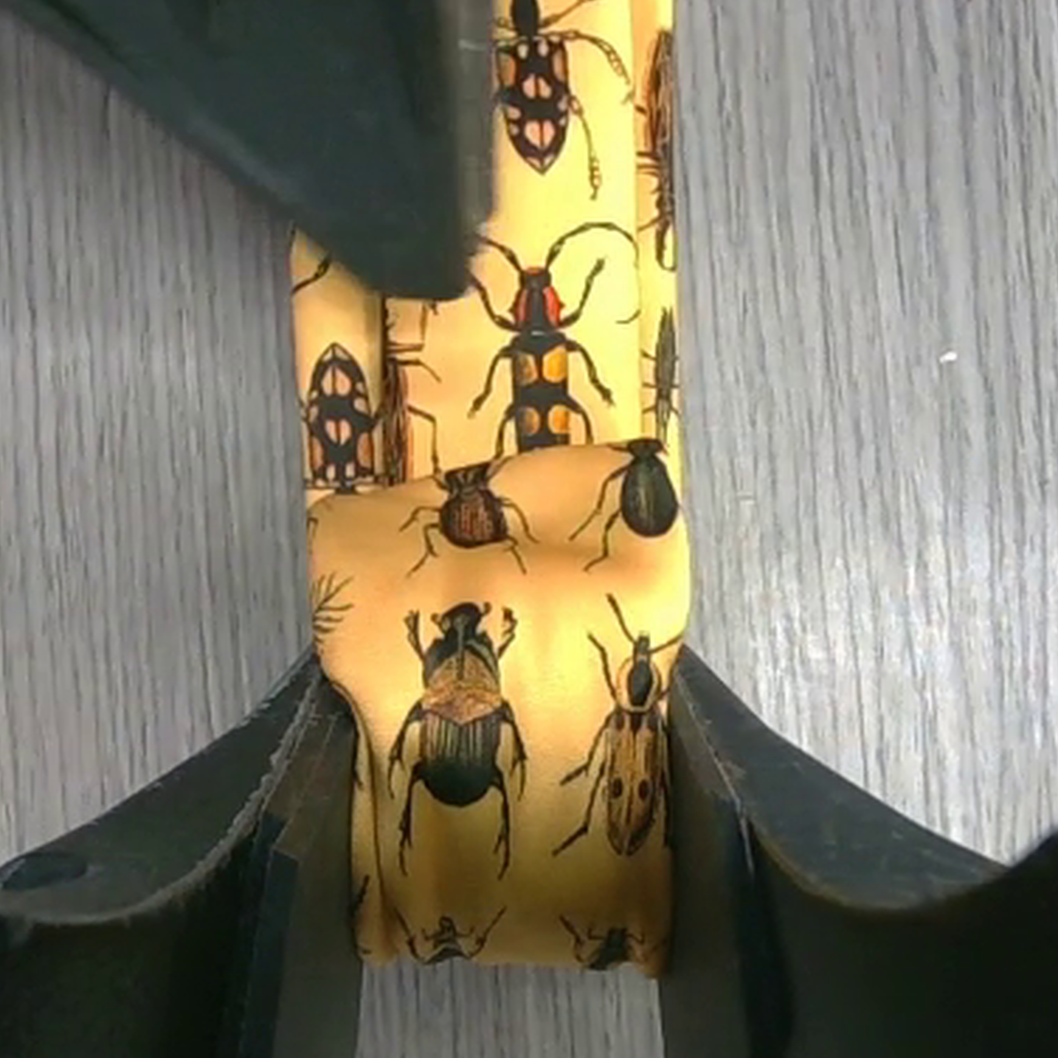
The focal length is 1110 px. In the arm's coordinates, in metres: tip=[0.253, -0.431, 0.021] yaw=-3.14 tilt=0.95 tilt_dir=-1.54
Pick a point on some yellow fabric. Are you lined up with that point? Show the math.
Yellow fabric: pixel (496, 581)
Spot straight below the gripper: (509, 664)
Error right in the image ≈ 0.000 m
Error up in the image ≈ 0.011 m
Image right, in the arm's axes = (cos(yaw), sin(yaw)) = (cos(-3.14), sin(-3.14)) = (-1.000, -0.002)
Image up, in the arm's axes = (-sin(yaw), cos(yaw)) = (0.002, -1.000)
Move = error right · image right + error up · image up = 0.000 · (-1.000, -0.002) + 0.011 · (0.002, -1.000) = (0.000, -0.011) m
Goal = tip + move = (0.253, -0.431) + (0.000, -0.011) = (0.253, -0.442) m
Distance to move = √(0.000² + (-0.011)²) = 0.011 m
Lined up (within 0.02 m)? 0.011 < 0.02, so yes
